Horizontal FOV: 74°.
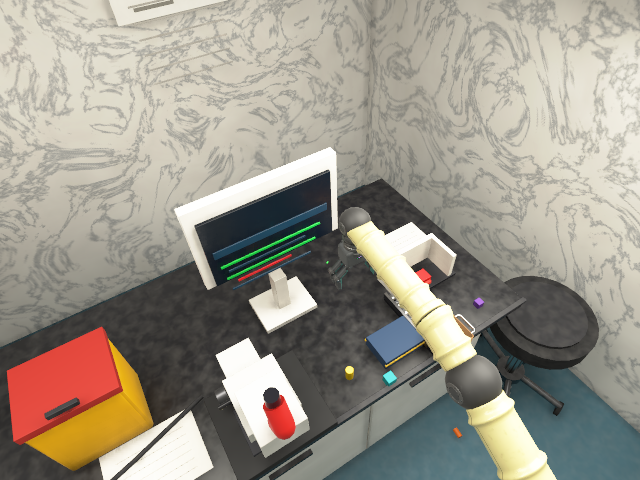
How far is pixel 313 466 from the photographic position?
1820 millimetres

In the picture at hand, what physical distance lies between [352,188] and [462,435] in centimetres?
199.8

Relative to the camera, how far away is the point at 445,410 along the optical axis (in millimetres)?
2233

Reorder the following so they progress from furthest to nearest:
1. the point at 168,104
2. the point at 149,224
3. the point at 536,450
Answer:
the point at 149,224, the point at 168,104, the point at 536,450

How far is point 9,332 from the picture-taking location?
2.59m

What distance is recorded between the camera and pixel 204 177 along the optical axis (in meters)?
2.65

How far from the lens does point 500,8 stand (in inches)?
71.37

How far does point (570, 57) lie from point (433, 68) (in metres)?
0.78

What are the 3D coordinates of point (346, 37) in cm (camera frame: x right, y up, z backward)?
(16.1, 123.2, -256.5)

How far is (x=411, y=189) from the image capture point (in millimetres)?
2961

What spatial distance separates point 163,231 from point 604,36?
8.096 ft

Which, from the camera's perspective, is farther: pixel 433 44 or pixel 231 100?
pixel 231 100

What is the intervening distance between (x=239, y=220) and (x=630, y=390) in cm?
208.6

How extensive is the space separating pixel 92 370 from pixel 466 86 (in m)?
2.04

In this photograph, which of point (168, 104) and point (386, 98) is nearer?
point (168, 104)

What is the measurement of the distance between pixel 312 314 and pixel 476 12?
154.6 centimetres

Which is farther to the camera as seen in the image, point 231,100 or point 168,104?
point 231,100

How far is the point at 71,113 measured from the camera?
2.02 meters

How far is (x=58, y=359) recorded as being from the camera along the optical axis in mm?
1226

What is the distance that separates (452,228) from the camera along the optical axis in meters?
2.74

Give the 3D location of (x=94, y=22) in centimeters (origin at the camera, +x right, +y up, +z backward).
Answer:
(-98.8, 95.3, -184.8)

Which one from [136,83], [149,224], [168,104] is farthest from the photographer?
[149,224]

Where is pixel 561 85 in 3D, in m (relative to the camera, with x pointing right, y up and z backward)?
(0.986, 0.631, -1.721)
